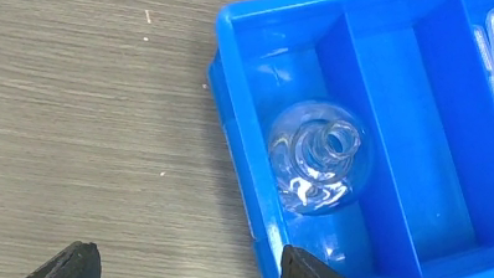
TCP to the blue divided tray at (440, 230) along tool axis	13 cm.
